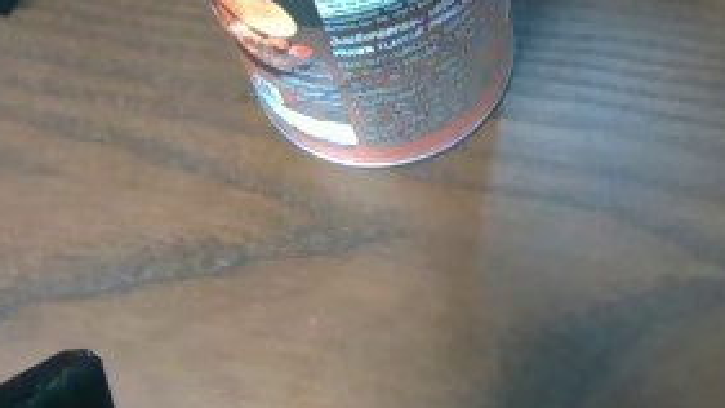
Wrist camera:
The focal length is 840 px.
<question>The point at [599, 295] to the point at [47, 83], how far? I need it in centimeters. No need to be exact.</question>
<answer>approx 15 cm</answer>
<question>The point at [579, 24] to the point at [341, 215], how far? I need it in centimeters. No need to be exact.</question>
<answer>approx 8 cm</answer>
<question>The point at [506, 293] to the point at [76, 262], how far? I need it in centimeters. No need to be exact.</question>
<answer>approx 10 cm</answer>
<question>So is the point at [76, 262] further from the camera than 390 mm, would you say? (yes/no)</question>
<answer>no</answer>
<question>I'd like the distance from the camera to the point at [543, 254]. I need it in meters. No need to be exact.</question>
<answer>Looks like 0.19 m.</answer>
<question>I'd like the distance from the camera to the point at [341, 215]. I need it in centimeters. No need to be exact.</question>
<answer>21 cm, roughly.</answer>
